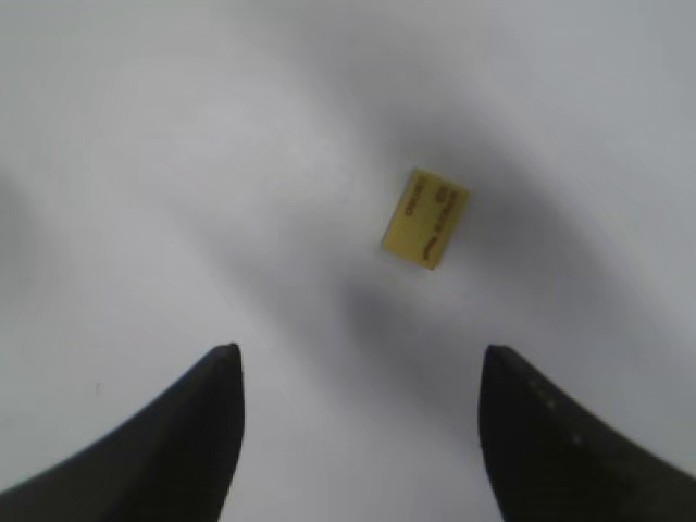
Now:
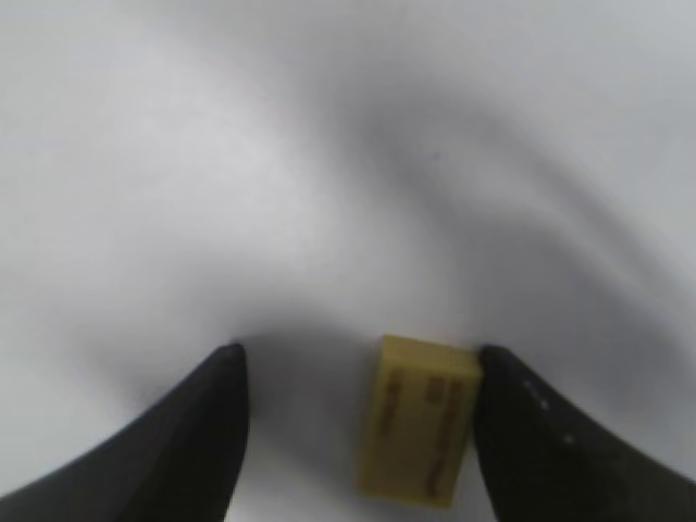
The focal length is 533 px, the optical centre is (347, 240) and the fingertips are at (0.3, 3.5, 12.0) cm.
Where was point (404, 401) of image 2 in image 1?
[422, 197]
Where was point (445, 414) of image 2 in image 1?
[444, 210]
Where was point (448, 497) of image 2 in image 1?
[435, 262]
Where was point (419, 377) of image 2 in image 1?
[434, 185]
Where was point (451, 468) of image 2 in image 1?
[441, 244]
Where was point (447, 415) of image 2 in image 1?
[445, 211]
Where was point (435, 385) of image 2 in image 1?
[442, 191]
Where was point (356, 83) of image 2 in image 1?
out of view
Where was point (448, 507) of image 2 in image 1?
[434, 268]
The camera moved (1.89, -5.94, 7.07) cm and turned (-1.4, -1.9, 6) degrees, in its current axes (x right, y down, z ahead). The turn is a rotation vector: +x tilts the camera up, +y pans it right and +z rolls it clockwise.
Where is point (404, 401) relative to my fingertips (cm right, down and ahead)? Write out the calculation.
Same point in image 1: (422, 197)
Lens distortion: small
Without the rotation = (422, 197) rotated by (1.4, 1.9, -6) degrees = (435, 175)
Parallax in y = 175 - 401 = -226 px
Pixels from centre = 175 - 240 = -65 px
Depth = (focal length * move down - pixels from centre * move ahead) / parallax = (533 * (-5.94) - (-65) * 7.07) / (-226) = (-3166.02 - (-459.55)) / (-226) = -2706.47 / (-226) = 12.0 cm
Right of the camera = (x - centre x) * depth / focal length = (404 - 347) * 12.0 / 533 = 1.3 cm
Down from the camera = (y - centre y) * depth / focal length = (401 - 240) * 12.0 / 533 = 3.6 cm
Offset = (right, down, depth) - fingertips = (1.3, 3.6, 12.0) - (0.3, 3.5, 12.0) = (1.0, 0.1, 0.0) cm
If I closed now, would that point be between the fingertips? yes
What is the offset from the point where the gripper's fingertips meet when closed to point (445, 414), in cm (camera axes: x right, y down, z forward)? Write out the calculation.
Same point in image 1: (444, 210)
Lens distortion: small
Without the rotation = (444, 210) rotated by (1.4, 1.9, -6) degrees = (458, 186)
Parallax in y = 186 - 414 = -228 px
Pixels from centre = 186 - 240 = -54 px
Depth = (focal length * move down - pixels from centre * move ahead) / parallax = (533 * (-5.94) - (-54) * 7.07) / (-228) = (-3166.02 - (-381.78)) / (-228) = -2784.24 / (-228) = 12.2 cm
Right of the camera = (x - centre x) * depth / focal length = (445 - 347) * 12.2 / 533 = 2.2 cm
Down from the camera = (y - centre y) * depth / focal length = (414 - 240) * 12.2 / 533 = 4.0 cm
Offset = (right, down, depth) - fingertips = (2.2, 4.0, 12.2) - (0.3, 3.5, 12.0) = (1.9, 0.5, 0.2) cm
If I closed now, would that point be between the fingertips? yes
